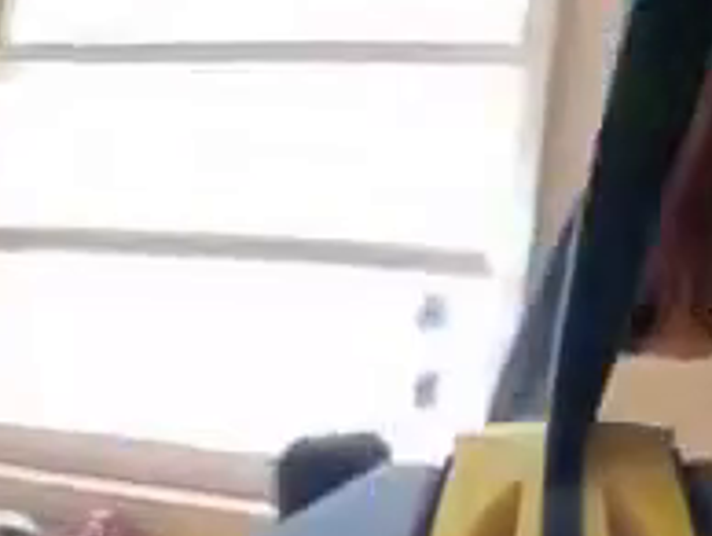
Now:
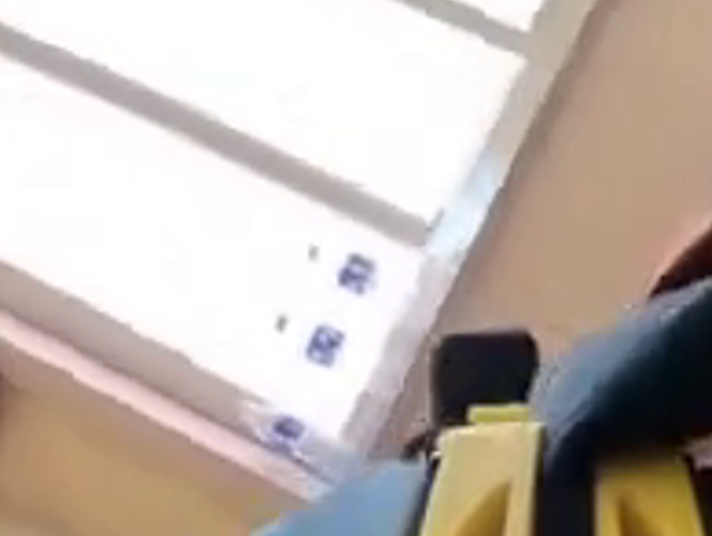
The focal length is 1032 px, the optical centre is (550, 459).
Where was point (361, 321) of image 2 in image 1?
[451, 355]
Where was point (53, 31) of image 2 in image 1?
[91, 215]
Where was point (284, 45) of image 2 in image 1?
[297, 153]
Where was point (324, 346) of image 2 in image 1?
[426, 391]
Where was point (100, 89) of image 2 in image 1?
[148, 251]
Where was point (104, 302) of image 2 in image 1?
[209, 442]
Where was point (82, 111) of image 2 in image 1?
[138, 277]
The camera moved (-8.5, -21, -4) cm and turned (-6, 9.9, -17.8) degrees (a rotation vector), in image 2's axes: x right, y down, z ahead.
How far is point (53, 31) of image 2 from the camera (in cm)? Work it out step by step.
Match in image 1: (91, 215)
Lens distortion: too large to triangulate
Depth by eye ≈ 195.4 cm
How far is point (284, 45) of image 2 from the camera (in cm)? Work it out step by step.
Match in image 1: (297, 153)
Lens distortion: too large to triangulate
Depth by eye ≈ 192.4 cm
